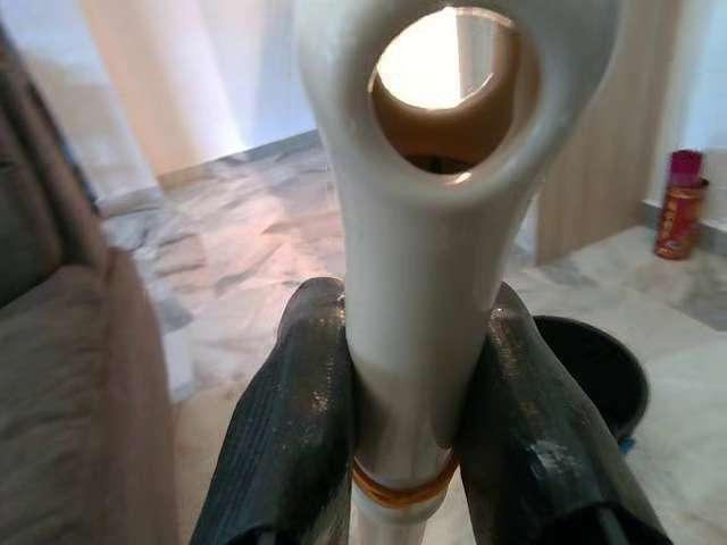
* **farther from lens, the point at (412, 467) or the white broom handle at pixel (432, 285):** the point at (412, 467)
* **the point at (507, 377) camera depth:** 6.4 centimeters
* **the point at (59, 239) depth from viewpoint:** 83.2 centimeters
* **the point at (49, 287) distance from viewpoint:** 78.8 centimeters
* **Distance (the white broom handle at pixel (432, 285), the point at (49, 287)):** 91.6 centimeters
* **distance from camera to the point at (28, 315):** 75.3 centimeters
